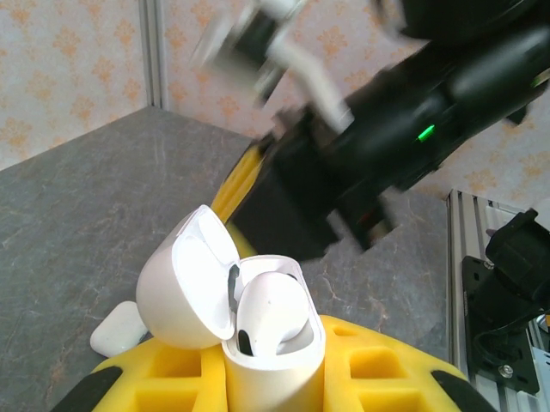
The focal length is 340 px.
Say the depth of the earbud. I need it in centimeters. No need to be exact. 7 cm
